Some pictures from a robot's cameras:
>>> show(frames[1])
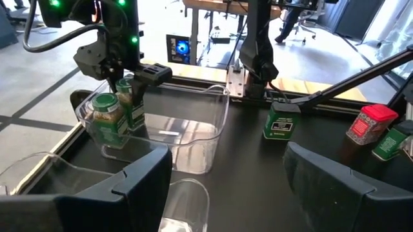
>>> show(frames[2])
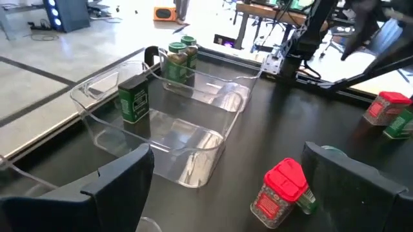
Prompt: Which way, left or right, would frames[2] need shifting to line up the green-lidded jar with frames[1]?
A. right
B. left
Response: B.

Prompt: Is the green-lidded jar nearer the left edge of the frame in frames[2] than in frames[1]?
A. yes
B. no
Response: B.

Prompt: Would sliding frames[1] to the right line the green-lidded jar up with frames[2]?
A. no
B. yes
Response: B.

